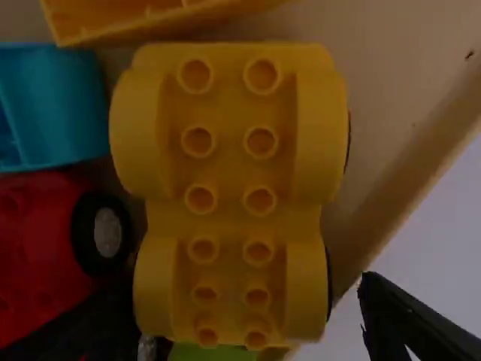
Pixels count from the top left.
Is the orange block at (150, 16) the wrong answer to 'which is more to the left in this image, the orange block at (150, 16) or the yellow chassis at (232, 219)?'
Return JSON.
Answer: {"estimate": "no"}
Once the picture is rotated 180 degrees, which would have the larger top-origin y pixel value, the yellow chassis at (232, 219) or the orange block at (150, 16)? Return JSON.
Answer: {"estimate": "the orange block"}
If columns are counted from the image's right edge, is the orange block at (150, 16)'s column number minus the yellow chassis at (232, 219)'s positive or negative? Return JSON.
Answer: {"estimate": "positive"}
